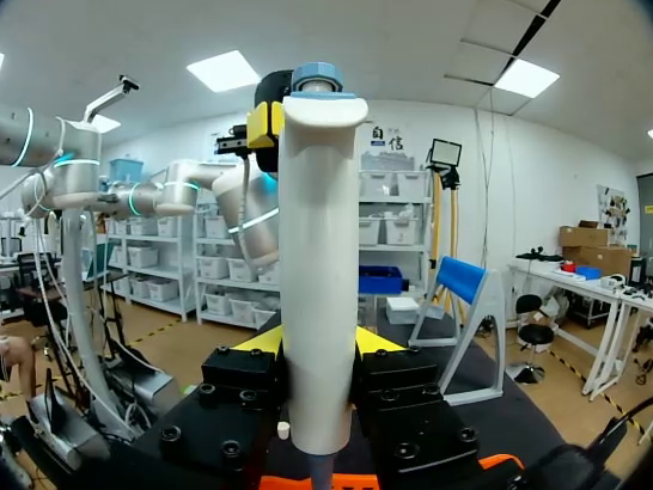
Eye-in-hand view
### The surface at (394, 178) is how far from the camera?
Estimated at 2201 millimeters.

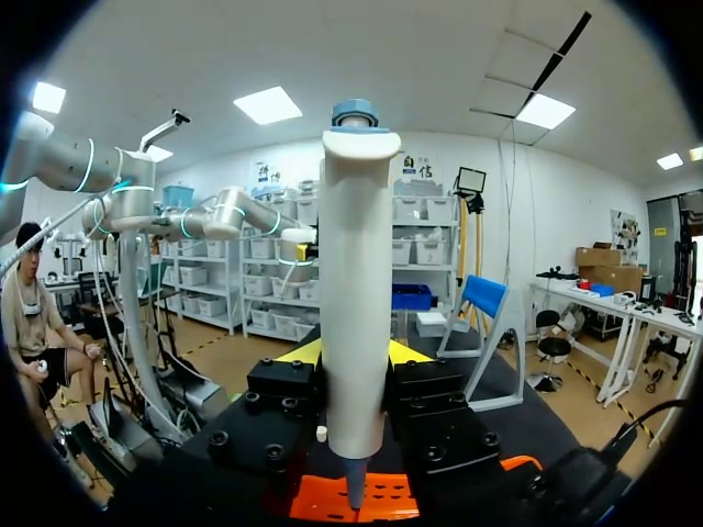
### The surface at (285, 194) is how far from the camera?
Estimated at 2394 millimeters.

